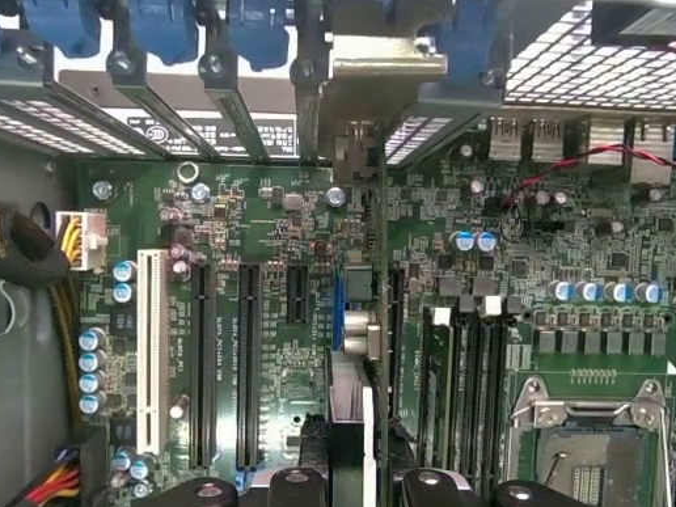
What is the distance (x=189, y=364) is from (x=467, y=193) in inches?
5.67

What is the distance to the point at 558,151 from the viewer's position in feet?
0.708

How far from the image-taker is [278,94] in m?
0.127

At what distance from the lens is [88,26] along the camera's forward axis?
4.12 inches

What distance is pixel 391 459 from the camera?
0.124 meters

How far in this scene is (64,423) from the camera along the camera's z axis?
22.1 cm

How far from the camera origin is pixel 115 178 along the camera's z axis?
8.72 inches

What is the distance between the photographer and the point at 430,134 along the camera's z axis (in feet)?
0.507

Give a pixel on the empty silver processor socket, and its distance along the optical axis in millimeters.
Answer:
[592,455], 235 millimeters

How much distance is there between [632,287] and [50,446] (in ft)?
0.868

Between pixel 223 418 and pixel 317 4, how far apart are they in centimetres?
17.6

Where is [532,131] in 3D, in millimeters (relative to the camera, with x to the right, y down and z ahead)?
(80, -50, 216)

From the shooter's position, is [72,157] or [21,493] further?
[72,157]

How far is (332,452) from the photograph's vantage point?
126mm

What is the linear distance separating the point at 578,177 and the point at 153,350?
199mm

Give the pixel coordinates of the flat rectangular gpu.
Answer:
[349, 396]

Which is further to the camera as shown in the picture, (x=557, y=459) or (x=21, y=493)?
(x=557, y=459)

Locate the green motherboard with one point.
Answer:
[252,220]

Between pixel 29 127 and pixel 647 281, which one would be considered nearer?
pixel 29 127

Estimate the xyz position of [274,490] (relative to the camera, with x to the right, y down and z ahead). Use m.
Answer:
(-0.013, 0.047, 0.099)
